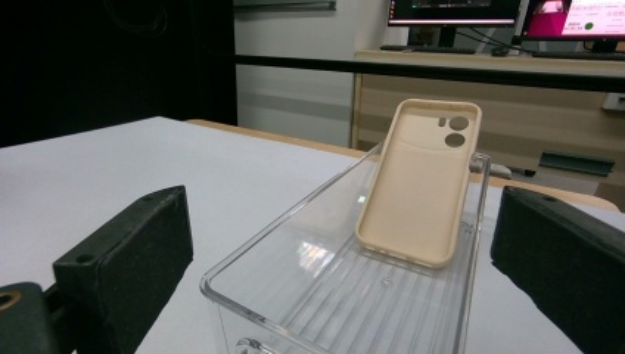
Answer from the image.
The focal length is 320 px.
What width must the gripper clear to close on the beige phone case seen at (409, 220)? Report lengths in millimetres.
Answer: 78 mm.
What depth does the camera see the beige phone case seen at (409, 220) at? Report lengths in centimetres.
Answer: 27.5 cm.
